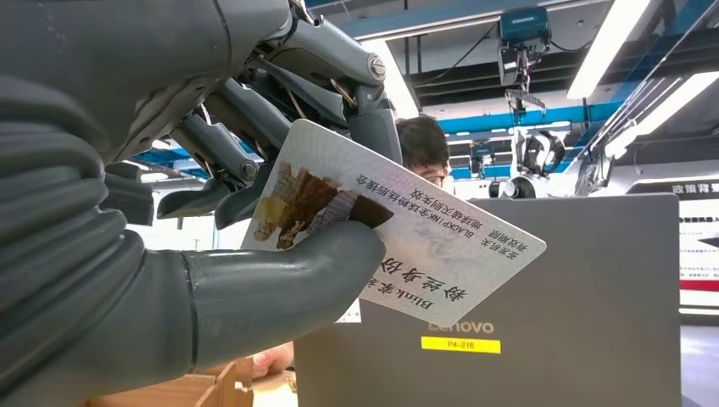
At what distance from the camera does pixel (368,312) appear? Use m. The depth is 0.370 m.
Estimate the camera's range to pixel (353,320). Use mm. Somewhere near 374 mm.
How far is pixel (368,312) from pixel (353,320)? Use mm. approx 18 mm
